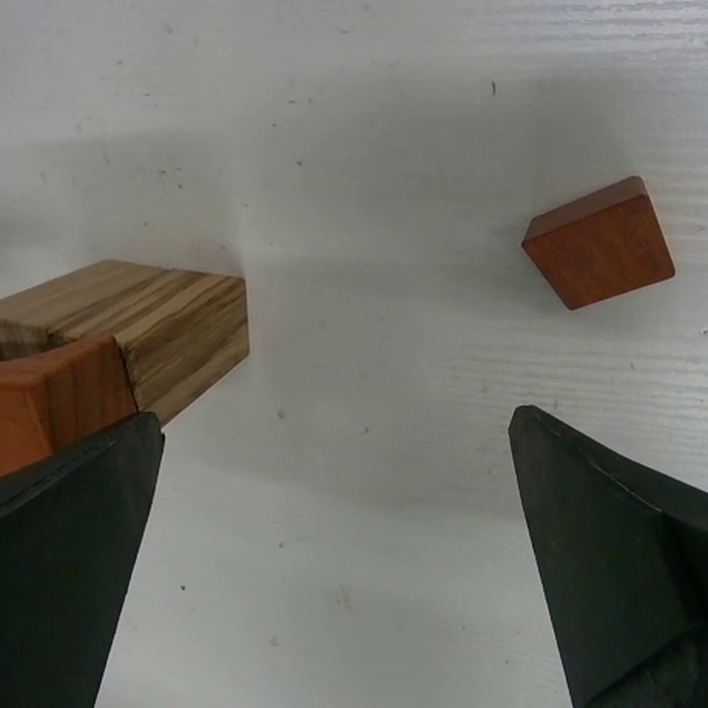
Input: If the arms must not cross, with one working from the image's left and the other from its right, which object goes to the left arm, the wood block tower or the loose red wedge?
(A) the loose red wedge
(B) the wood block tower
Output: (B) the wood block tower
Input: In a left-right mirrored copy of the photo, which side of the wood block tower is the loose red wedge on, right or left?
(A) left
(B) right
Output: (A) left
